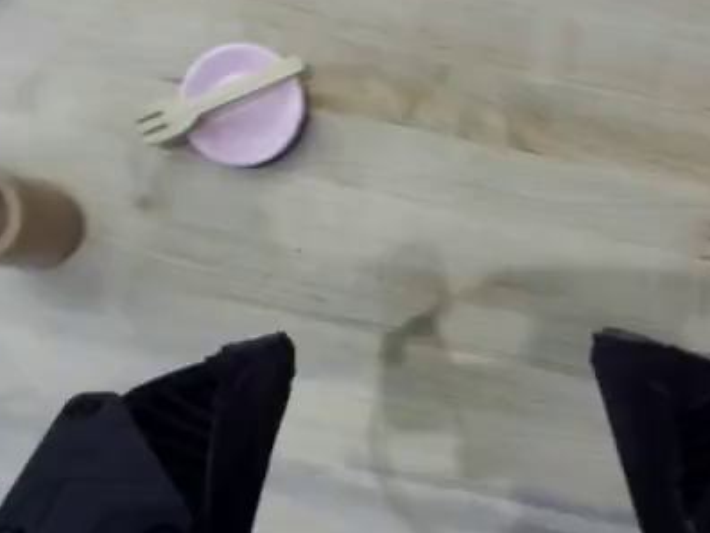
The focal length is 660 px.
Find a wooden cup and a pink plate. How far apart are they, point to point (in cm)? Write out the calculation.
Wooden cup: at (2, 219), depth ~ 41.6 cm
Pink plate: at (248, 131), depth ~ 42.6 cm
Gap across the image ~ 16.4 cm
Depth gap = 42.6 - 41.6 = 1.0 cm
Distance = sqrt(gap across the image**2 + depth gap**2) = sqrt(16.4**2 + 1.0**2) = 16.4 cm
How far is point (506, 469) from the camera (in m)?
0.427
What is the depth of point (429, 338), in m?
0.429
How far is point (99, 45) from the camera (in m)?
0.434
